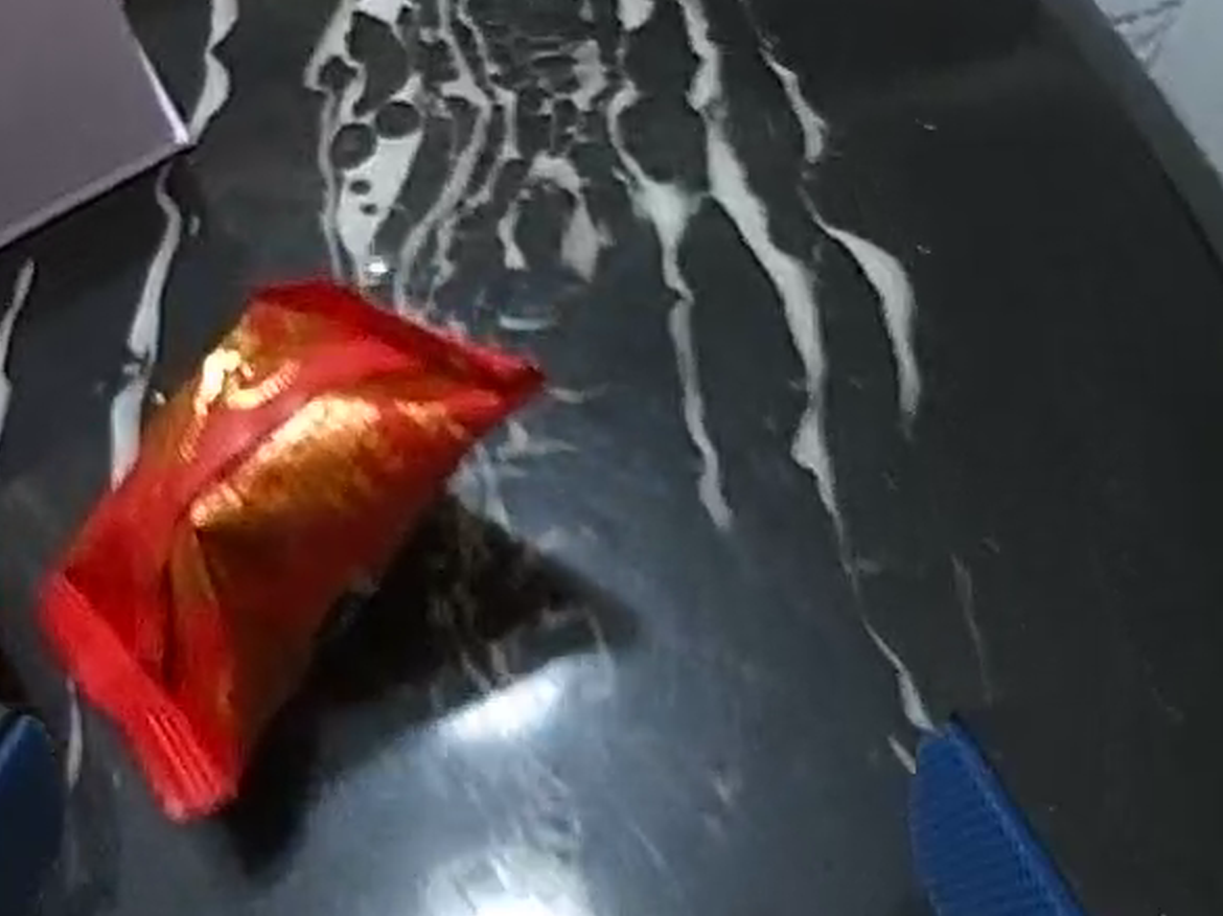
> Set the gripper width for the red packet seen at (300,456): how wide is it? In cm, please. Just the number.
3.2
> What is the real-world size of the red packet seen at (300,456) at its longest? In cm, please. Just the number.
6.1
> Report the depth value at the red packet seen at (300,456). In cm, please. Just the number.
14.6
